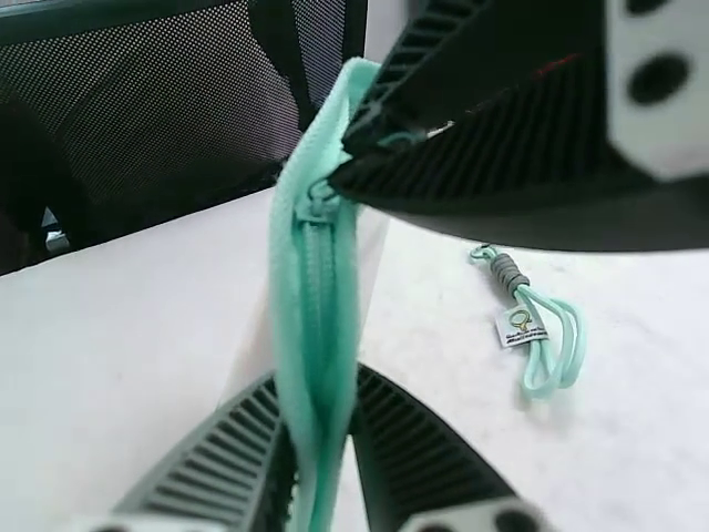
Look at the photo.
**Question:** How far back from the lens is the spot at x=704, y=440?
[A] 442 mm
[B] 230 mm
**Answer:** B

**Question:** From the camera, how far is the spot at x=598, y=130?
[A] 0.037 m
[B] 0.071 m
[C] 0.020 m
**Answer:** B

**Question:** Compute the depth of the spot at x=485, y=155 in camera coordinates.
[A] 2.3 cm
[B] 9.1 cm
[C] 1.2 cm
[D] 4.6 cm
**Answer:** B

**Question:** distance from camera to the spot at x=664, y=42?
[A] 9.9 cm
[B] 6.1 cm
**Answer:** B

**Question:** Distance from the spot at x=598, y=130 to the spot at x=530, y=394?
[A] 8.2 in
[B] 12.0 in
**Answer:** A

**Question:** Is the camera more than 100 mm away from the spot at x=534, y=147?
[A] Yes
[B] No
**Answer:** B

